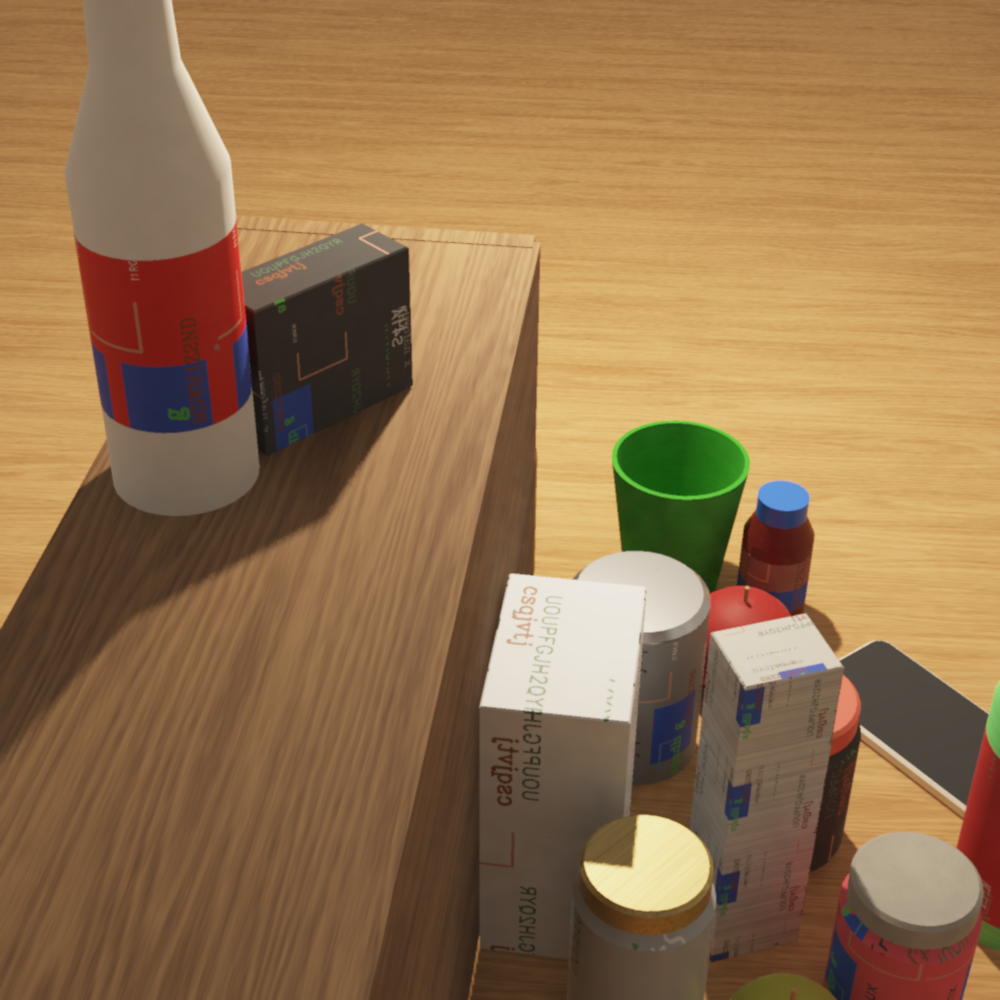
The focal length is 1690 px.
Between the box at pixel (327, 333) and the phone at pixel (917, 721), the nearer to the camera turns out to be the box.
The cup at pixel (679, 472) has a depth from the camera of 105.0 cm.
Along the camera's viewing axis, the bottle at pixel (778, 545) is 98.3 cm out.
